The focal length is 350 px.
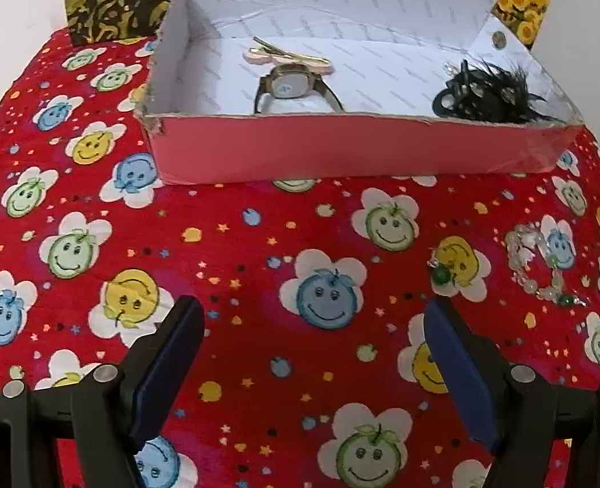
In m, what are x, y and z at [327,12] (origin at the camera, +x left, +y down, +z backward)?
(-0.022, -0.196, -0.252)

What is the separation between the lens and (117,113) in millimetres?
201

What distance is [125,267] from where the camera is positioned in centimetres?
15.2

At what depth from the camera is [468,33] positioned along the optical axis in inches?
10.65

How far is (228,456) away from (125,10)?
33.4 cm

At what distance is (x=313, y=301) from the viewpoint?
15.6 centimetres

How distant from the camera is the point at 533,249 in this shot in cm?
18.2

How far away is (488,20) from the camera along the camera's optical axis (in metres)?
0.250

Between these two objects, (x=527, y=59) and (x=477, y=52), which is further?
(x=477, y=52)

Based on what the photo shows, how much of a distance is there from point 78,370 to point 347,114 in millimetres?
165

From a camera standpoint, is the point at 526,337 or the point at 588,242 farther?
the point at 588,242

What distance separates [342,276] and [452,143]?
92mm

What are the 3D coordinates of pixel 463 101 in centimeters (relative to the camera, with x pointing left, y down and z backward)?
(-10.8, -9.3, -20.0)

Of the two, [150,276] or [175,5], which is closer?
[150,276]

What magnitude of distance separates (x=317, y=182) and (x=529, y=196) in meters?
0.148

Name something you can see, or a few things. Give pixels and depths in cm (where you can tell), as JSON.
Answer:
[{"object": "red smiley tablecloth", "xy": [268, 255], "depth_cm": 16.4}, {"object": "watch", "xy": [293, 89], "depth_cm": 20.7}, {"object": "pink hair clip", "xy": [288, 56]}, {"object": "green bead", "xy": [440, 276], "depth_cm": 16.8}]

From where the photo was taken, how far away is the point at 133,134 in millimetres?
193

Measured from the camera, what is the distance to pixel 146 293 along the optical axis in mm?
148
